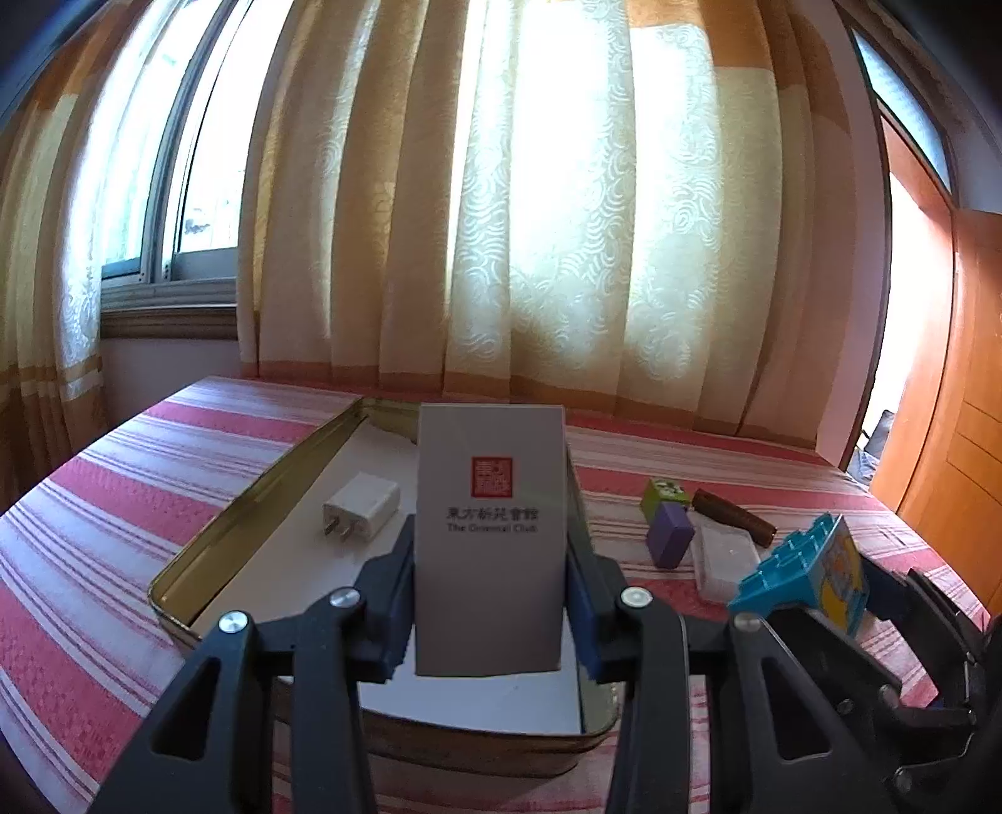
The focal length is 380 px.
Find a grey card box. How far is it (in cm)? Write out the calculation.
Pixel: (488, 580)
Edge pixels: (415, 540), (565, 541)
Apparent size = √((565 - 415)² + (541 - 540)²) = 150 px
Physical size ≈ 3.9 cm
Depth = focal length × physical size / apparent size = 380 × 3.9 / 150 = 9.9 cm
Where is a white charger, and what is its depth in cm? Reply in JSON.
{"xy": [367, 501], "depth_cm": 24.0}
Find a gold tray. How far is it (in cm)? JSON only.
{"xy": [220, 549], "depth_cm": 15.8}
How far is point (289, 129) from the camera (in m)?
0.360
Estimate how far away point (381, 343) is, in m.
0.495
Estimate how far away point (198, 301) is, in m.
0.524
